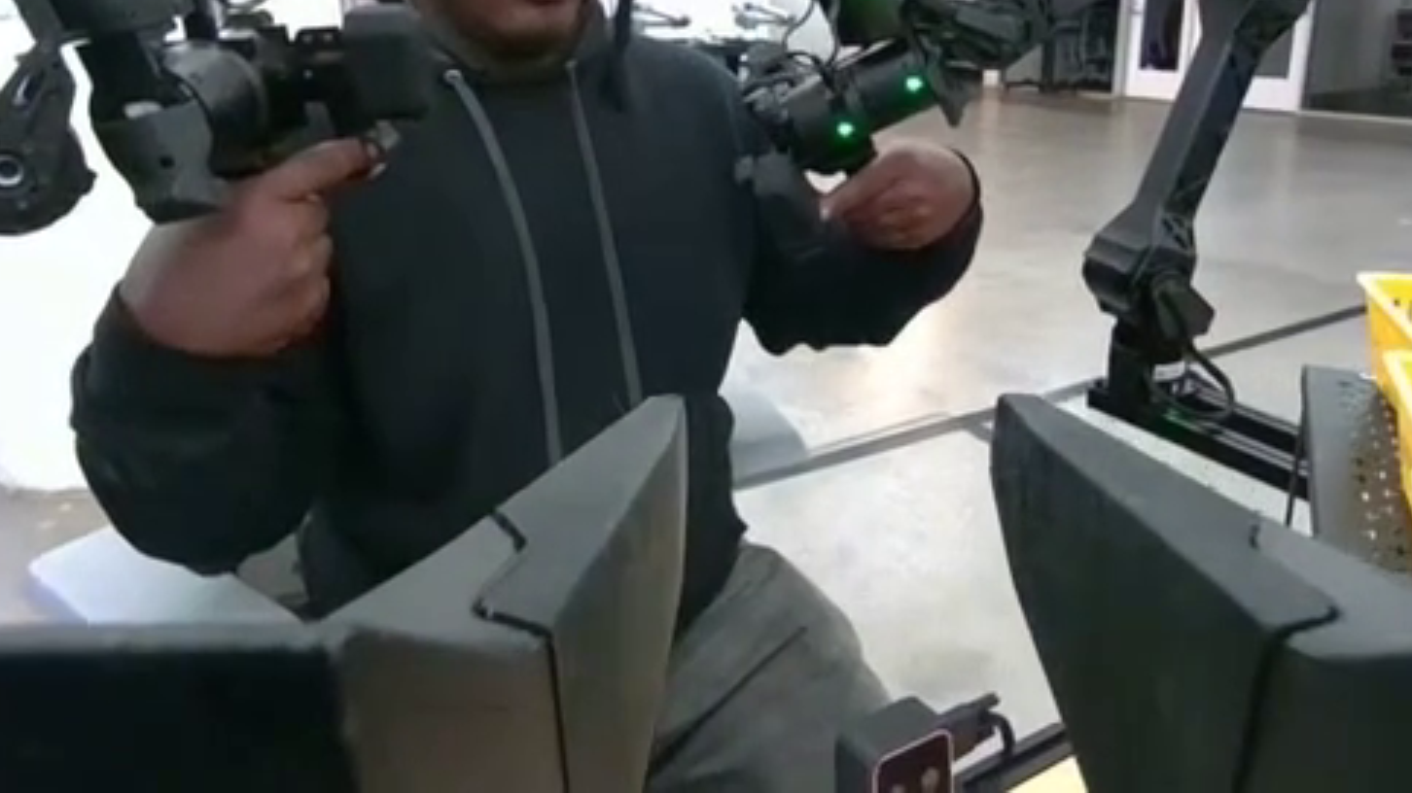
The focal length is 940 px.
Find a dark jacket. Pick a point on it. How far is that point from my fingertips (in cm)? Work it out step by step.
Where the fingertips would meet: pixel (836, 434), depth ≈ 10.9 cm
Dark jacket: pixel (374, 432), depth ≈ 70.1 cm
Ahead = object depth - fingertip depth = 70.1 - 10.9 = 59.2 cm
Right of the fingertips ≈ -28.8 cm
Down from the fingertips ≈ 10.0 cm
Straight-line distance = sqrt(ahead^2 + right^2 + down^2) = sqrt(59.2^2 + (-28.8)^2 + 10.0^2) = 66.6 cm
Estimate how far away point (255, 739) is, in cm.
3.5
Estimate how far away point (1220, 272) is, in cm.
344.4
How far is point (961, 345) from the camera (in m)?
3.196
